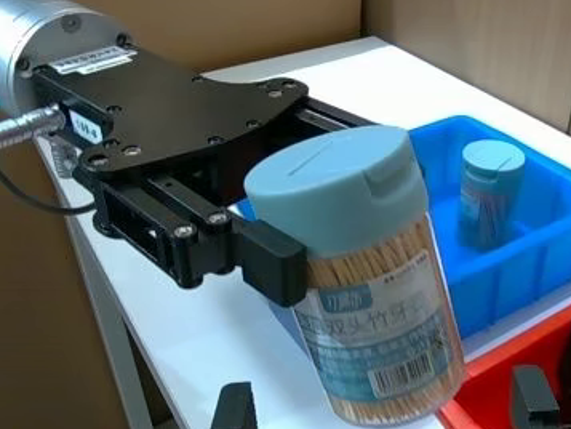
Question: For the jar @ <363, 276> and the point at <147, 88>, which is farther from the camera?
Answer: point at <147, 88>

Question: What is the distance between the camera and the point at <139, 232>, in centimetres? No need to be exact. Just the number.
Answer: 19

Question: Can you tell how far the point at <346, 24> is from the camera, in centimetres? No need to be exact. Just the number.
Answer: 93

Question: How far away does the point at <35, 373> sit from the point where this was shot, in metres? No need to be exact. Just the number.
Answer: 0.92

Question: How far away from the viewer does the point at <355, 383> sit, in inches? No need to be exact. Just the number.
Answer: 7

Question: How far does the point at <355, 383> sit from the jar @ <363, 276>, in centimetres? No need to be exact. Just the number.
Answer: 4

